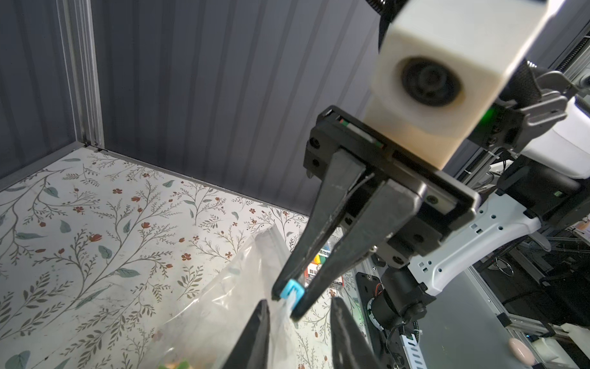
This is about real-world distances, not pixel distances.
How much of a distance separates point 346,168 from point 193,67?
0.522 metres

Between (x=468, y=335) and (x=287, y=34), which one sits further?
(x=468, y=335)

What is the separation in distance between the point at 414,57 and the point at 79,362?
433mm

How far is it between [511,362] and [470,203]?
0.734 meters

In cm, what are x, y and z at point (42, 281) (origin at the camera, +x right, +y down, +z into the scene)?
(-35.8, 12.9, 31.4)

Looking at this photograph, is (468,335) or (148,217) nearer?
(148,217)

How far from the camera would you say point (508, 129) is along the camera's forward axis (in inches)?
6.63

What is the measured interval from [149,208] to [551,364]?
42.09 inches

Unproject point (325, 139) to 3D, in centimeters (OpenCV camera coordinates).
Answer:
(1.9, -2.5, 13.0)

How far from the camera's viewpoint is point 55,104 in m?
0.478

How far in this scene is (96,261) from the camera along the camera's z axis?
35.7cm

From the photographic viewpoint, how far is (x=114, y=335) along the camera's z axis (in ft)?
0.978

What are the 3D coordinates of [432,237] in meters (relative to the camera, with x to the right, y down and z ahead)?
(0.082, 0.030, 0.127)

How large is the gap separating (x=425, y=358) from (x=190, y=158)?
28.58 inches

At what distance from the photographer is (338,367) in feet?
0.240

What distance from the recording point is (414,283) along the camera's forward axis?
1.275 ft

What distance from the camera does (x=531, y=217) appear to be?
1.018 ft

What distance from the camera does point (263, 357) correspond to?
3.05 inches

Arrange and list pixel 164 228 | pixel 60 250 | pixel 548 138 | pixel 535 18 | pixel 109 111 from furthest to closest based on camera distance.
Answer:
pixel 109 111 > pixel 164 228 > pixel 60 250 > pixel 548 138 > pixel 535 18

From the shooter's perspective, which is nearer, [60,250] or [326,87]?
[60,250]

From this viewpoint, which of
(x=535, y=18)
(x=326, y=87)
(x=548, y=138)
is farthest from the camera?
(x=326, y=87)

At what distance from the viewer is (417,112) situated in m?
0.074

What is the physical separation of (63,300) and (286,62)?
0.542 m
